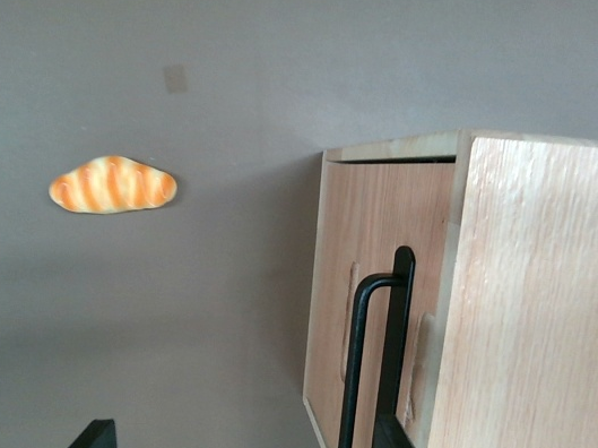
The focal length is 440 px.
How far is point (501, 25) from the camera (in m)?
0.54
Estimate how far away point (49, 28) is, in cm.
47.6
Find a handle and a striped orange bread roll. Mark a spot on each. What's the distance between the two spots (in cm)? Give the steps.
Handle: at (399, 280), depth ≈ 30.7 cm
Striped orange bread roll: at (110, 183), depth ≈ 48.3 cm
Difference in the image plane ≈ 28.7 cm
Depth difference = 48.3 − 30.7 = 17.6 cm
Straight-line distance = √(difference in the image plane² + depth difference²) = √(28.7² + 17.6²) = 33.7 cm
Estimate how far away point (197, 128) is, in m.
0.52
